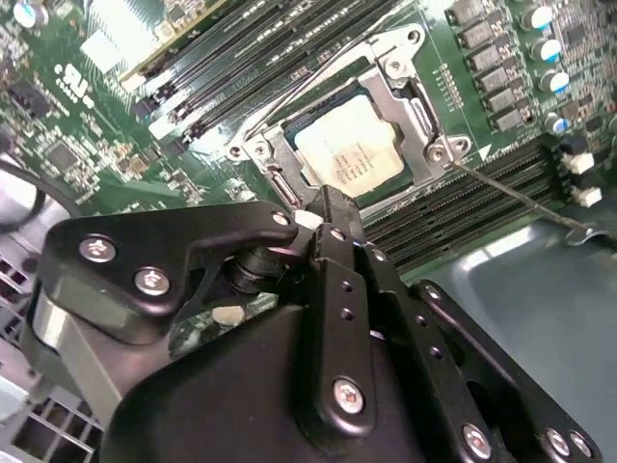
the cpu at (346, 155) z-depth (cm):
18.1
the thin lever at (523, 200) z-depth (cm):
19.9
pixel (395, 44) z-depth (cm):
16.2
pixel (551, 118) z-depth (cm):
17.7
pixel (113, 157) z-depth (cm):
18.9
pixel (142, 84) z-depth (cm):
15.6
